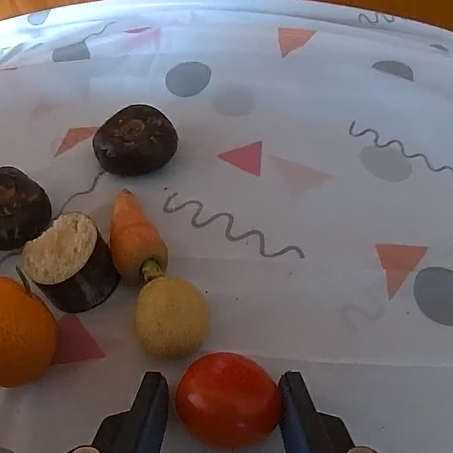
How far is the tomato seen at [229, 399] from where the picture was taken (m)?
0.104
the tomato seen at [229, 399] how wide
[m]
0.031
